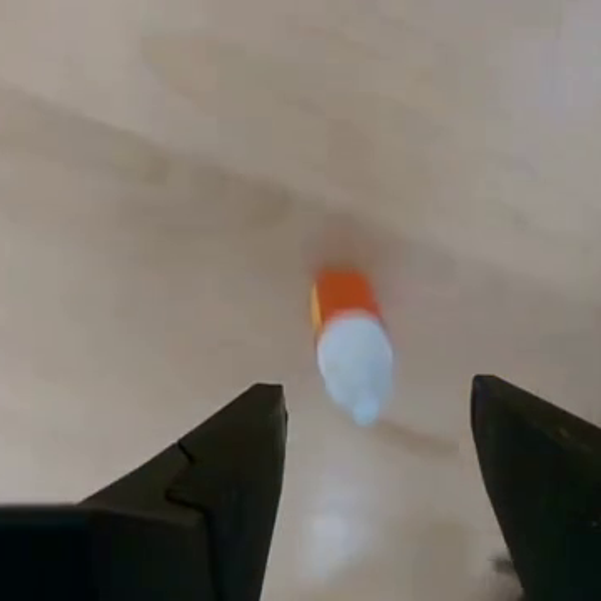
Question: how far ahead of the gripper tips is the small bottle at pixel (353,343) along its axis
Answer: 1.7 centimetres forward.

